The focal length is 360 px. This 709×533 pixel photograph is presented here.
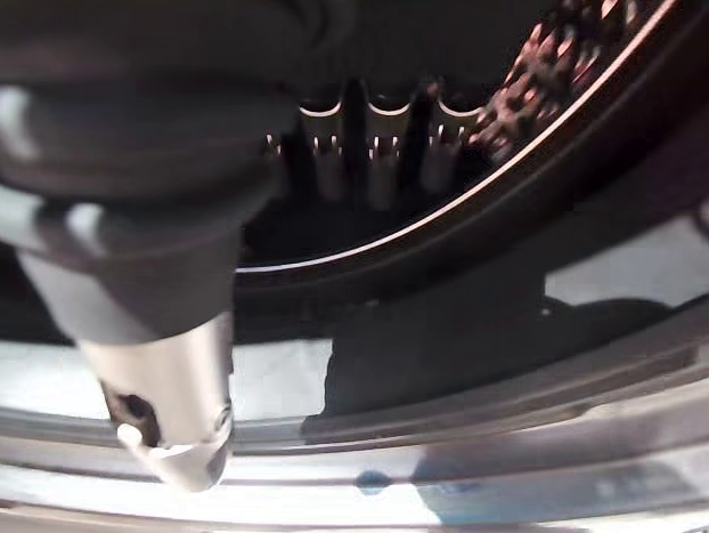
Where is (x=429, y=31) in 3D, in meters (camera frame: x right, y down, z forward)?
(0.012, -0.040, 0.064)

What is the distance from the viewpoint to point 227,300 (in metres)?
0.07

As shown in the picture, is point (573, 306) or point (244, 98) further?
point (573, 306)

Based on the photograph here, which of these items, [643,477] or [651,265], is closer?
[651,265]

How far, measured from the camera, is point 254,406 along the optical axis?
0.473ft

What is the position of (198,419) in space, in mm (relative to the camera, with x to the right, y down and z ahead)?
(-33, 33, 74)

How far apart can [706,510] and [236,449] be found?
181 mm

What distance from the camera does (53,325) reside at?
156mm

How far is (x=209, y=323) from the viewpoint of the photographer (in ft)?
0.22

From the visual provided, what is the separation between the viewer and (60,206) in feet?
0.15

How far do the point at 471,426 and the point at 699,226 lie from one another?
3.24 inches

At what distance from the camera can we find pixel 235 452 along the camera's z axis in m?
0.14

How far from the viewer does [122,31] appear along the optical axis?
0.04 m

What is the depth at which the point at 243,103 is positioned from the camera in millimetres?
52

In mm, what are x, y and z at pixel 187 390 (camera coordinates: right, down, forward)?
(-33, 25, 69)

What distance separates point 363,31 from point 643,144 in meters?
0.10

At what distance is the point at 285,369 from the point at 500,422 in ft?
0.28

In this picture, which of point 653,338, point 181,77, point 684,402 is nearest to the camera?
point 181,77

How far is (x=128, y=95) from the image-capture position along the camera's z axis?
4.3cm

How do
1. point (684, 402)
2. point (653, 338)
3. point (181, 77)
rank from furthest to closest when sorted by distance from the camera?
1. point (684, 402)
2. point (653, 338)
3. point (181, 77)

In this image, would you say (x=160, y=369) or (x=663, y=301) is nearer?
(x=160, y=369)

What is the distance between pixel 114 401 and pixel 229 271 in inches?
1.34

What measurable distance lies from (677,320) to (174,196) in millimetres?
114
